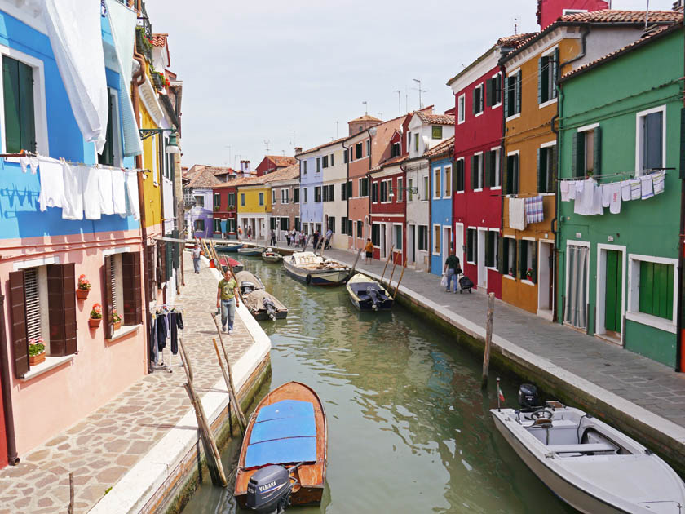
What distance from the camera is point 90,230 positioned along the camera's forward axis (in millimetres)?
9047

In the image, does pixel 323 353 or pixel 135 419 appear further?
pixel 323 353

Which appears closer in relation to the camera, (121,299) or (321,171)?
(121,299)

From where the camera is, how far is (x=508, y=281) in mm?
19141

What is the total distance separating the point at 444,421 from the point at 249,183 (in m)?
51.3

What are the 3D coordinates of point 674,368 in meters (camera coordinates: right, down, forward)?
(6.26, 2.10, 10.95)

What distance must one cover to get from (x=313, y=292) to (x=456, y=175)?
9.02 meters

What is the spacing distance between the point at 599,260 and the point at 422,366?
5.06 metres

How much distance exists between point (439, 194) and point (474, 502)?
19591 millimetres

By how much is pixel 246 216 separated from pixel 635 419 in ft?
183

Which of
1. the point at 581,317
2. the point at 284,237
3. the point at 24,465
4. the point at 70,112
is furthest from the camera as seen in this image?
the point at 284,237

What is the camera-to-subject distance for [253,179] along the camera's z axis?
62.0m

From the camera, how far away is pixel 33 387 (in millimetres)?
7602

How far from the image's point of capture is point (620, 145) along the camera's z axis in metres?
12.7

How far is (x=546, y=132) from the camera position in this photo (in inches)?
639

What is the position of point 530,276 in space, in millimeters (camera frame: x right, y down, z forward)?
(5615, 572, 17359)

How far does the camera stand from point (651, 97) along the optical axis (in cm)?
1159

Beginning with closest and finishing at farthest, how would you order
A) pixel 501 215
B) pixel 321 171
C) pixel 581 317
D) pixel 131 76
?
pixel 131 76 < pixel 581 317 < pixel 501 215 < pixel 321 171

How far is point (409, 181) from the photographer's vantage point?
30562mm

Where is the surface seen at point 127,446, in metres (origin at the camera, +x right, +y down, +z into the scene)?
(-2.84, 2.50, 7.67)

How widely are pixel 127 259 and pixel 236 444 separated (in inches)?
152

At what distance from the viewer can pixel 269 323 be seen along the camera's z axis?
2103cm
